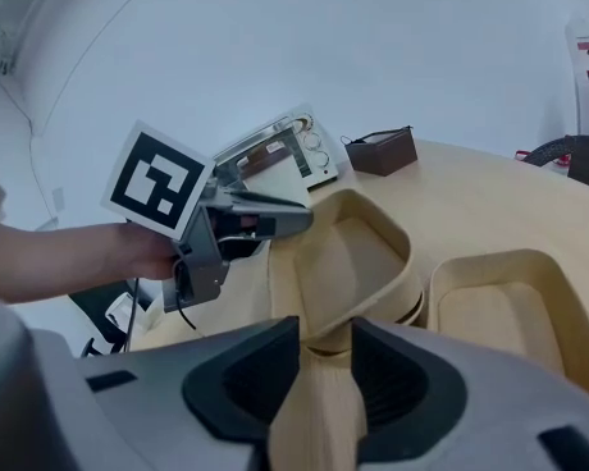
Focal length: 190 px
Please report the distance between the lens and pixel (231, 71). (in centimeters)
I'd say 66.6cm.
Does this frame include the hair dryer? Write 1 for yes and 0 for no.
0
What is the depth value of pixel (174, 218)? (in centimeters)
Approximately 13.1cm.
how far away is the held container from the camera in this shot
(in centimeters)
20.0cm.
